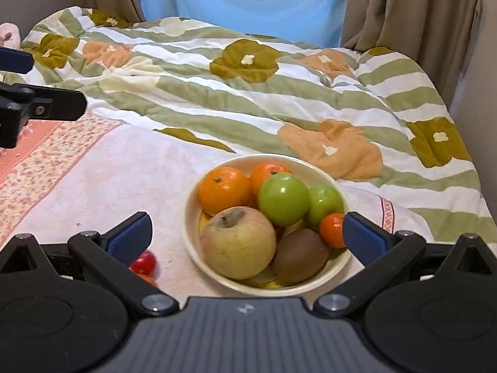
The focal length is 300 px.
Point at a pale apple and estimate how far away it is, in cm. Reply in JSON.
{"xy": [239, 242], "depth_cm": 25.8}
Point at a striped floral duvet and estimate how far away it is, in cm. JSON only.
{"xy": [241, 89], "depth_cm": 94.5}
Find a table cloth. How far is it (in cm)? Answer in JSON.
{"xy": [19, 178], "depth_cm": 38.0}
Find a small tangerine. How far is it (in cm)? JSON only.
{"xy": [331, 229], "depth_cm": 29.3}
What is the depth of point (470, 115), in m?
1.04
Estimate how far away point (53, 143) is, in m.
0.45
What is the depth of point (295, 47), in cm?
125.6
